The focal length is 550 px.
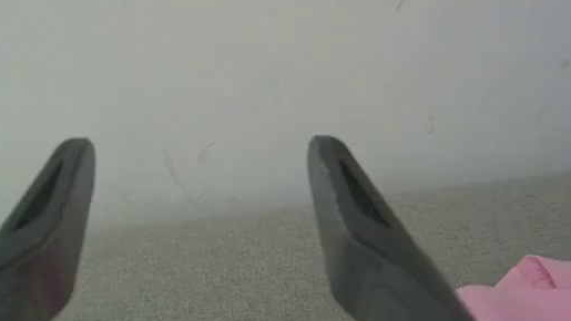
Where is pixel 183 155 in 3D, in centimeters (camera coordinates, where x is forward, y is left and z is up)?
(56.1, 10.5, 0.4)

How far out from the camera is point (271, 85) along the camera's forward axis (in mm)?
525

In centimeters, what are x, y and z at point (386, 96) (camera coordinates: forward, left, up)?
(54.4, -9.7, 6.2)

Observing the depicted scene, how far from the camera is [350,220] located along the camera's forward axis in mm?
82

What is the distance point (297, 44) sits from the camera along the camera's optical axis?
0.50 metres

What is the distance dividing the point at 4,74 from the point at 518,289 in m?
0.45

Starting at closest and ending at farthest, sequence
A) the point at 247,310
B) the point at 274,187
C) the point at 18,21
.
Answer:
1. the point at 247,310
2. the point at 18,21
3. the point at 274,187

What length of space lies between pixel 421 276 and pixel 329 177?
0.076ft

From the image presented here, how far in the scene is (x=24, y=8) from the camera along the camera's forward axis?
0.46 meters

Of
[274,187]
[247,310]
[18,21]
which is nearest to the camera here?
[247,310]

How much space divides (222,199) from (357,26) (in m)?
0.23

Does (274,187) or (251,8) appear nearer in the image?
(251,8)

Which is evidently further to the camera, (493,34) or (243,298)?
(493,34)

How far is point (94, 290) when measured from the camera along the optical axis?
1.303 feet

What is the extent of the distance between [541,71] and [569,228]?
0.21 meters

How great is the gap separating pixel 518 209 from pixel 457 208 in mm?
41

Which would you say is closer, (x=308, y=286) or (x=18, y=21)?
(x=308, y=286)

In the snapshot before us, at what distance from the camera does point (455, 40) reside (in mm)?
516

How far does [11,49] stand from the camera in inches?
18.79

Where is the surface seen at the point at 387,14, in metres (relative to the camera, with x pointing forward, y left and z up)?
(0.495, -0.093, 0.132)

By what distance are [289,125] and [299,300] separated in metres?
0.23

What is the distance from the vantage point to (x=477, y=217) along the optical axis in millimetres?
417

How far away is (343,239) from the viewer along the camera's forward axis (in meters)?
0.08
